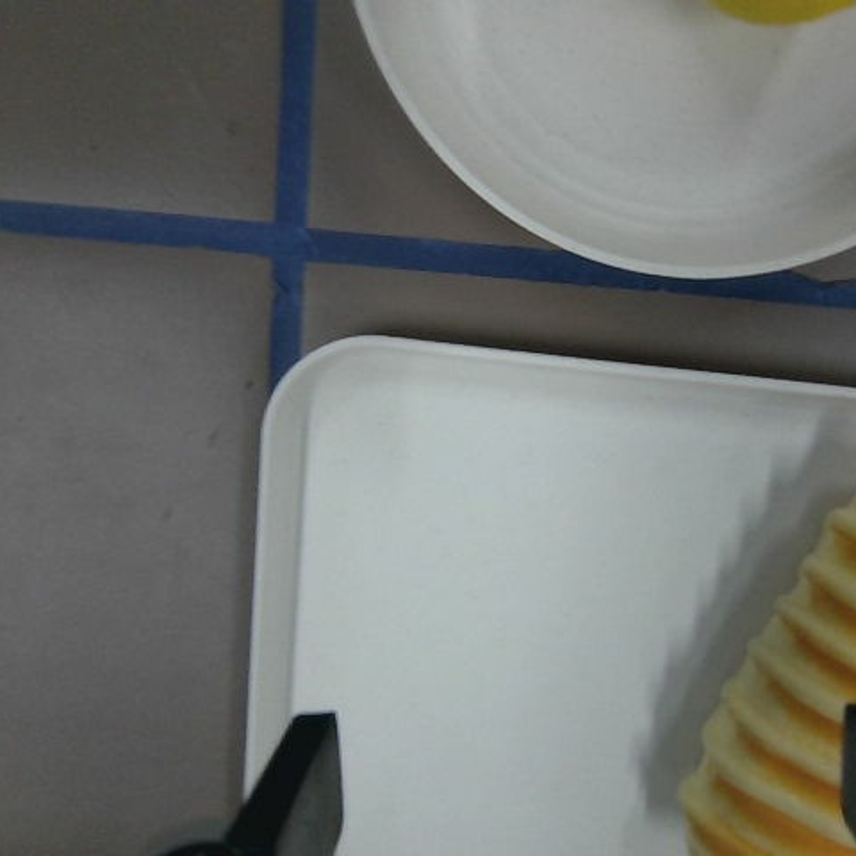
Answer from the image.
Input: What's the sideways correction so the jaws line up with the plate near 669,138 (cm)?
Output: 3.1 centimeters right.
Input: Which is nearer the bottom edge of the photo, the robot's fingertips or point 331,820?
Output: Point 331,820.
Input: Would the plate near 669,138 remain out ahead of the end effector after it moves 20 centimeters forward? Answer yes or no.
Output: No.
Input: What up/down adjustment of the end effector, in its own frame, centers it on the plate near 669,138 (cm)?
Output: 13.3 centimeters up.
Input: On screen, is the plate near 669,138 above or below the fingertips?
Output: Above.
